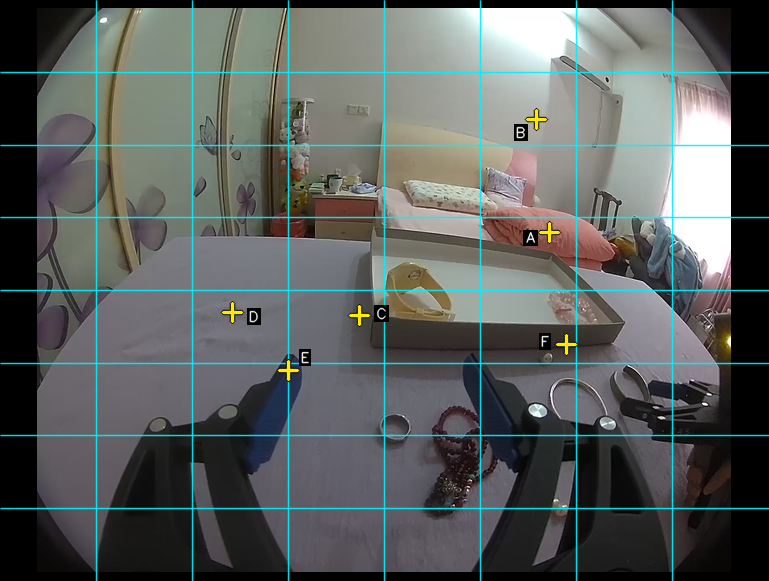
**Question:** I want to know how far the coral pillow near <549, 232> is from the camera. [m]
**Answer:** The coral pillow near <549, 232> has a depth from the camera of 1.105 meters.

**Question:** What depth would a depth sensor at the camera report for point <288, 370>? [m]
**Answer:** The distance between the lens and point <288, 370> is 0.098 meters.

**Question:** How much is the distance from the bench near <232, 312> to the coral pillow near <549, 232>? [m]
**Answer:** A string stretched from the bench near <232, 312> to the coral pillow near <549, 232> would measure 1.335 meters.

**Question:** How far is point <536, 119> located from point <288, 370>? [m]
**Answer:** A straight line from point <536, 119> to point <288, 370> would be 2.801 meters long.

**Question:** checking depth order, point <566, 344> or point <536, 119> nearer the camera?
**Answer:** Depth-wise, of point <566, 344> and point <536, 119>, the nearer is point <566, 344>.

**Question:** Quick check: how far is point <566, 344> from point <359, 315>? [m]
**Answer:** The distance separating point <566, 344> and point <359, 315> is roughly 0.232 meters.

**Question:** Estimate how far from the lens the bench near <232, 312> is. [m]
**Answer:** The range from the camera to the bench near <232, 312> is 0.241 meters.

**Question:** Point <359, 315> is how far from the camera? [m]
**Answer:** From where the picture was taken, point <359, 315> is about 0.264 meters away.

